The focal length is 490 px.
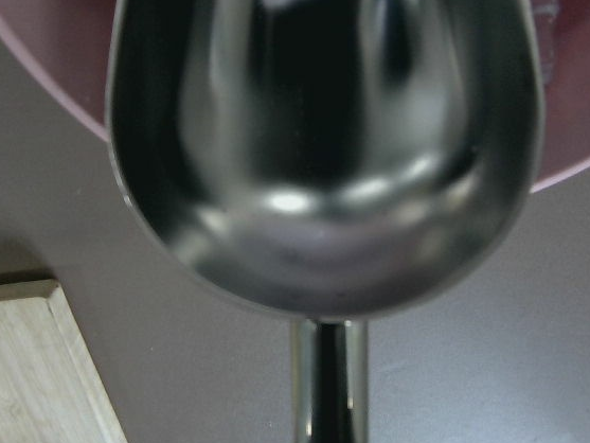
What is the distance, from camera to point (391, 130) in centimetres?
12.9

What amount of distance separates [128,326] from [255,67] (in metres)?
0.195

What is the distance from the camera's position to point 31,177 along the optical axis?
0.227 m

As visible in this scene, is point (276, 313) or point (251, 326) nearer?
point (276, 313)

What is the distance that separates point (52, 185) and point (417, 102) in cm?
18.0

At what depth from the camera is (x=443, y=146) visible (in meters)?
0.129

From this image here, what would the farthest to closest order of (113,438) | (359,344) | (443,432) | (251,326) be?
1. (443,432)
2. (113,438)
3. (251,326)
4. (359,344)

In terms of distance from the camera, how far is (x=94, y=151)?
0.223 m

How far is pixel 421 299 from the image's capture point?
118 mm

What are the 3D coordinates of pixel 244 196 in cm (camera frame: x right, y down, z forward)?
(-1.3, -0.7, 12.9)

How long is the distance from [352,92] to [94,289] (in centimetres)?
19.3

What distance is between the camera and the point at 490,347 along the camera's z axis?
0.967ft

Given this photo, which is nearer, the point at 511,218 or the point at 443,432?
the point at 511,218

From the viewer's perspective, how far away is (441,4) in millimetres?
118

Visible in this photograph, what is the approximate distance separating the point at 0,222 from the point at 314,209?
0.186m

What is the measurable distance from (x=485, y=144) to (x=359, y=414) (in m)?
0.073

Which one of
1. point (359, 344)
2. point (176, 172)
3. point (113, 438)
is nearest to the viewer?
point (359, 344)

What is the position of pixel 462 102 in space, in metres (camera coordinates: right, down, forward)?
(0.043, -0.031, 0.126)

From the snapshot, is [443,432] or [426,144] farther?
[443,432]

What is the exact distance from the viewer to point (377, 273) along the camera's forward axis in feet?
0.392

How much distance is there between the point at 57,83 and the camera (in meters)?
0.128

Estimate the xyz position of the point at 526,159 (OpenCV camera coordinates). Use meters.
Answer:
(0.056, -0.015, 0.121)

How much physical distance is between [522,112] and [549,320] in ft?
0.689
